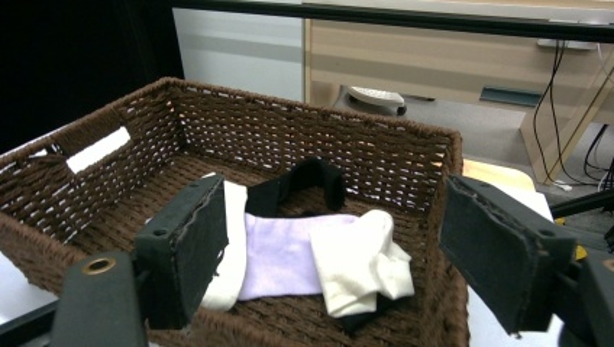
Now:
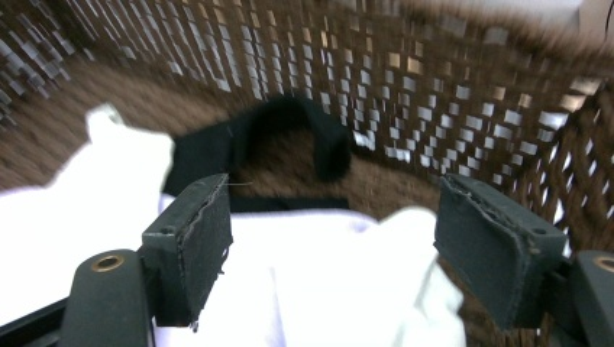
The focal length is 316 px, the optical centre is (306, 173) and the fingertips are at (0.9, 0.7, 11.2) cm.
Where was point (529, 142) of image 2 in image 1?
[432, 179]
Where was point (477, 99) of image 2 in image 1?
[402, 159]
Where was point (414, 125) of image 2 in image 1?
[377, 177]
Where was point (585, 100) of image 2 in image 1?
[444, 153]
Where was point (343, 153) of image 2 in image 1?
[340, 190]
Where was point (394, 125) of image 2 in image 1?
[367, 179]
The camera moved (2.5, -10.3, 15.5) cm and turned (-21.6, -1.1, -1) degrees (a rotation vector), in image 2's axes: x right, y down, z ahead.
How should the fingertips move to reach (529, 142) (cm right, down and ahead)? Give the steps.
Match in image 1: (432, 179)
Lens distortion: small
Corrected for the turn = (432, 179) rotated by (21.6, 1.1, 1) degrees = (449, 57)
Shift in y = 57 − 142 = -85 px
Pixels from centre = 57 − 173 = -116 px
Depth = (focal length × move down − pixels from centre × move ahead) / shift = (316 × (-10.3) − (-116) × 15.5) / (-85) = (-3254.8 − (-1798)) / (-85) = -1456.8 / (-85) = 17.1 cm
Right of the camera = (x − centre x) × depth / focal length = (529 − 306) × 17.1 / 316 = 12.1 cm
Down from the camera = (y − centre y) × depth / focal length = (142 − 173) × 17.1 / 316 = -1.7 cm
Offset = (right, down, depth) − fingertips = (12.1, -1.7, 17.1) − (0.9, 0.7, 11.2) = (11.2, -2.4, 5.9) cm
Between the fingers? no
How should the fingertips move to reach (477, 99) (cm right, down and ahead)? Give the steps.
Match in image 1: (402, 159)
Lens distortion: small
Corrected for the turn = (402, 159) rotated by (21.6, 1.1, 1) degrees = (419, 33)
Shift in y = 33 − 99 = -66 px
Pixels from centre = 33 − 173 = -140 px
Depth = (focal length × move down − pixels from centre × move ahead) / shift = (316 × (-10.3) − (-140) × 15.5) / (-66) = (-3254.8 − (-2170)) / (-66) = -1084.8 / (-66) = 16.4 cm
Right of the camera = (x − centre x) × depth / focal length = (477 − 306) × 16.4 / 316 = 8.9 cm
Down from the camera = (y − centre y) × depth / focal length = (99 − 173) × 16.4 / 316 = -3.8 cm
Offset = (right, down, depth) − fingertips = (8.9, -3.8, 16.4) − (0.9, 0.7, 11.2) = (8.0, -4.5, 5.2) cm
Between the fingers? no
